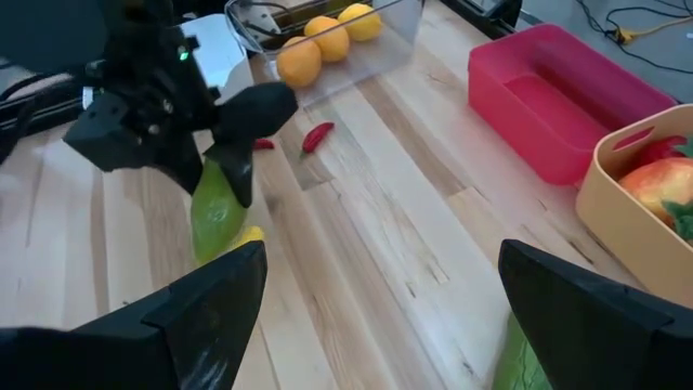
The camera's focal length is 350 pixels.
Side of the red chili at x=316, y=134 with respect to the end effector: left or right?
Left
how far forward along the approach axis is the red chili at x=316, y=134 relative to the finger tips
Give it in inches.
13.5 inches
